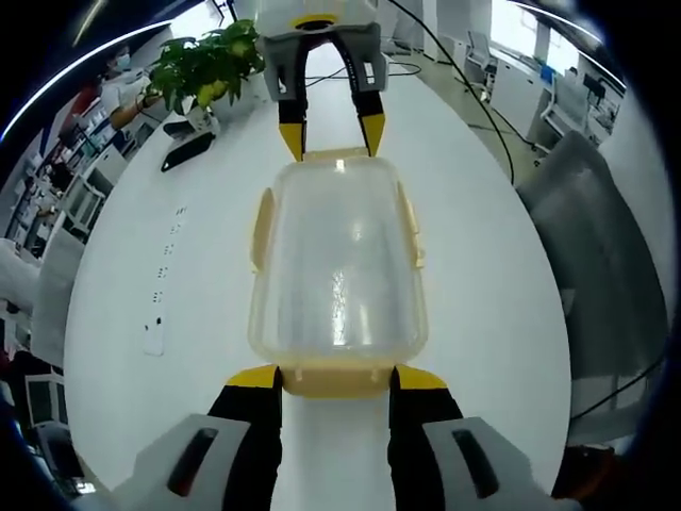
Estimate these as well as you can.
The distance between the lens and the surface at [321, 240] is 9 in.
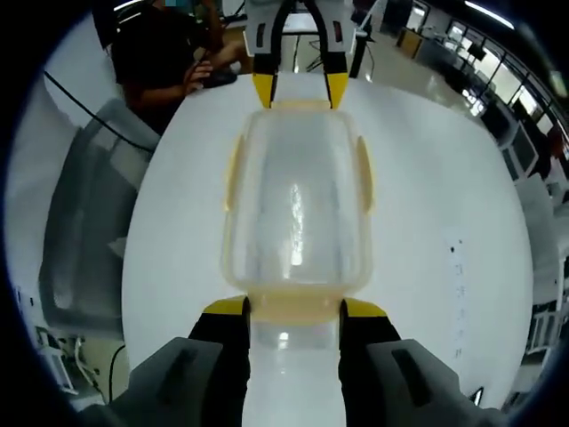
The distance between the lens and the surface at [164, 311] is 8 in.
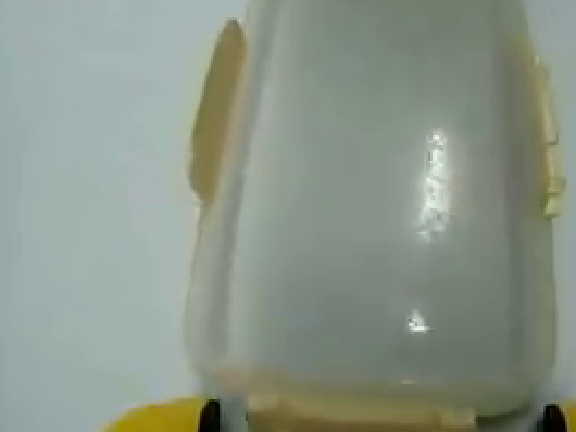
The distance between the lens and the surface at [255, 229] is 6 in.
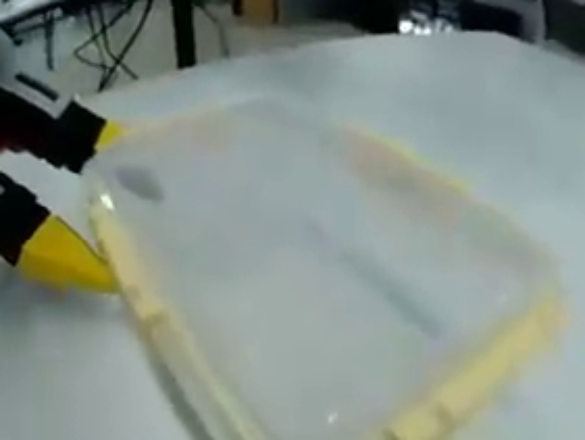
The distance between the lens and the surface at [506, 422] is 6 in.
